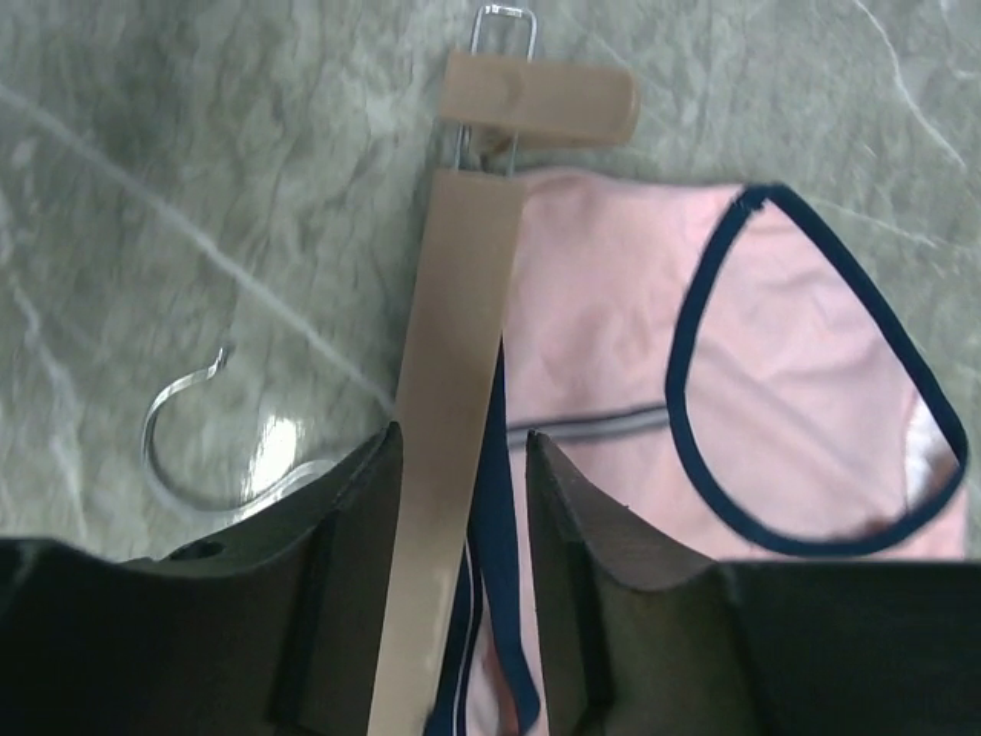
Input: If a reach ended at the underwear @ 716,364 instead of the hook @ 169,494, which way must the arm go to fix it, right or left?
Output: left
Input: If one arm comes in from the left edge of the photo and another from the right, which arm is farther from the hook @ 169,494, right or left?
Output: right
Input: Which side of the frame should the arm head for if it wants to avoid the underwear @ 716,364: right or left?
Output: left
